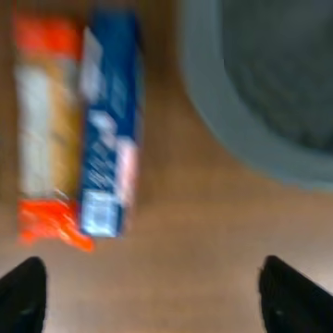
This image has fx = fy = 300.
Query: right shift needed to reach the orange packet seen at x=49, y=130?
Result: No
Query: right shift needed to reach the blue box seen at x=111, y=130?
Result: No
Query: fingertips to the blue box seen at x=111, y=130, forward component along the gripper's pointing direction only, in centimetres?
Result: 25.6 cm in the pointing direction.
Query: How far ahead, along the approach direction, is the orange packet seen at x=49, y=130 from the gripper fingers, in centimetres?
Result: Approx. 29.2 cm.
